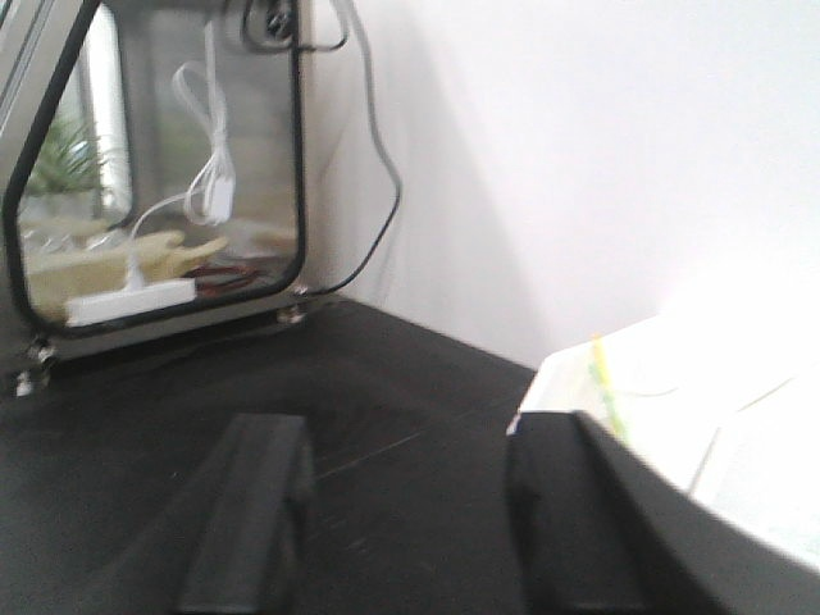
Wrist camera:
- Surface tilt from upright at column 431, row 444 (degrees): 90°
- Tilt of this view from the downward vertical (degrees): 73°
